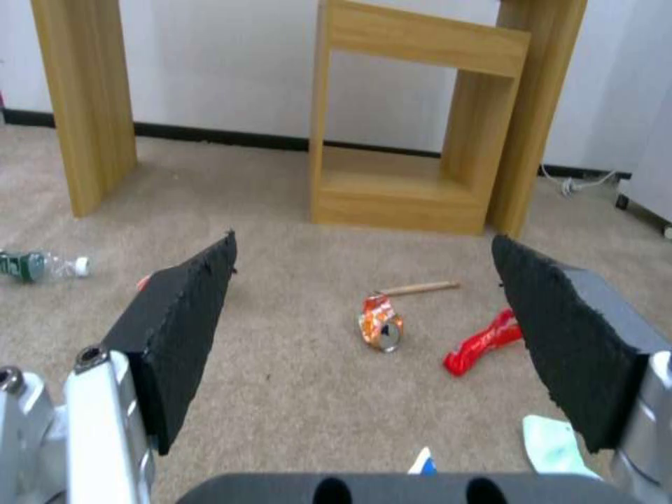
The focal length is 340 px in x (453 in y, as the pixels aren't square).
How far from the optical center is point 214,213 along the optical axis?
1.032 meters

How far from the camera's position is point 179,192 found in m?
1.106

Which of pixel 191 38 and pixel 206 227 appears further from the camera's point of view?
pixel 191 38

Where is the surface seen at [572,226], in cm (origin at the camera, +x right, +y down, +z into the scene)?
(94.3, -7.5, 131.4)

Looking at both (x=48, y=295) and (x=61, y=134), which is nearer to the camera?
(x=48, y=295)

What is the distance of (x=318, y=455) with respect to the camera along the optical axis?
1.681 feet

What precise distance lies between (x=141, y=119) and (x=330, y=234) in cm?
100.7

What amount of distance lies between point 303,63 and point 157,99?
0.636 metres

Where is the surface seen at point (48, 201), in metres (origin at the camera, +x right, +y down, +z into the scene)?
(-0.837, -0.110, 0.965)

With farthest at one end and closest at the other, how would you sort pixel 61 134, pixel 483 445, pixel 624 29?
pixel 624 29 > pixel 61 134 > pixel 483 445

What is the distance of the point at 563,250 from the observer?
3.731ft

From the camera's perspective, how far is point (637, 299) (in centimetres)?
96.6

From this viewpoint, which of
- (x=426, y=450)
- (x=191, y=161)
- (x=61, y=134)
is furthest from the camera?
(x=191, y=161)

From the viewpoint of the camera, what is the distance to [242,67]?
1424mm

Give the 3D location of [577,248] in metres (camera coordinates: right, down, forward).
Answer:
(0.860, -0.009, 1.170)

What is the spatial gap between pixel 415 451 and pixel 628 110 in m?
1.967

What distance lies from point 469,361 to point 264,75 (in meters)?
1.219

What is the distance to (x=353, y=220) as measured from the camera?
1063 mm

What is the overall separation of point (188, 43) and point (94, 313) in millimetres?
1030

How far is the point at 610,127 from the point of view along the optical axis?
67.55 inches

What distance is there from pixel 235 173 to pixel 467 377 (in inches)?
38.89

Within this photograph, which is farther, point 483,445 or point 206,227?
point 206,227

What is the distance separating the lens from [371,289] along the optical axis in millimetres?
840
